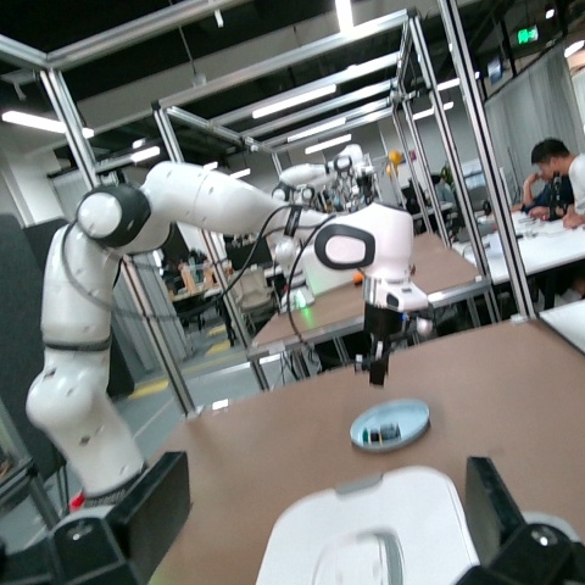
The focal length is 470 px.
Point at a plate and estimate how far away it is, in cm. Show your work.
Position in the image: (406, 414)
Opposite edges: (351, 436), (427, 414)
Apparent size = √((427 - 351)² + (436 - 414)²) = 79 px
Real size ≈ 17.7 cm
Depth = focal length × real size / apparent size = 470 × 17.7 / 79 = 105.3 cm
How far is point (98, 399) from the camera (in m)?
0.81
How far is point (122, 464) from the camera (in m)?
0.86
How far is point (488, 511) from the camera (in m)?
0.12
